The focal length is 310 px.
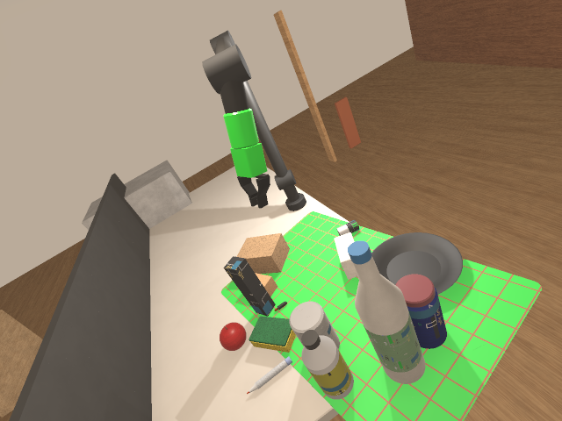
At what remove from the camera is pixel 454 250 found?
696 millimetres

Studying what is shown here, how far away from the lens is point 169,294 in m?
1.072

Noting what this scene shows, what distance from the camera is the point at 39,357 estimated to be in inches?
20.86

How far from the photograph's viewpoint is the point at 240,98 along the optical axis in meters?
0.533

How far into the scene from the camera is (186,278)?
1.108m

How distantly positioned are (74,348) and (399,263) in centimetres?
73.2

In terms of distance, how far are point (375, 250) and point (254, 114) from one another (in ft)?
1.923

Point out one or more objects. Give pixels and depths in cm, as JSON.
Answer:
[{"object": "sponge", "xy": [272, 334], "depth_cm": 70.9}, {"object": "bottle", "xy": [327, 365], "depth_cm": 51.6}, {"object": "jar", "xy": [424, 310], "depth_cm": 50.8}, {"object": "box", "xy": [265, 253], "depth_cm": 90.6}]

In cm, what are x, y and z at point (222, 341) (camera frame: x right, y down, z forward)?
(-14.0, 31.4, 73.1)

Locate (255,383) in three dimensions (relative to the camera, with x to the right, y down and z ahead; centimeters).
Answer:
(-5.3, 36.7, 64.6)

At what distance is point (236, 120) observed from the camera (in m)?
0.539

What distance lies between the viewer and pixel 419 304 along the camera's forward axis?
0.505 meters

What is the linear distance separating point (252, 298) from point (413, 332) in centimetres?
40.1

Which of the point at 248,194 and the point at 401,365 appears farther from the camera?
the point at 248,194

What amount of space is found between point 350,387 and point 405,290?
8.33 inches

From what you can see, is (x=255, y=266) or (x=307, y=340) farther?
(x=255, y=266)

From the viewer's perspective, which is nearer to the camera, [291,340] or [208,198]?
[291,340]

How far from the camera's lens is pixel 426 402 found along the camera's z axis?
50.8 cm
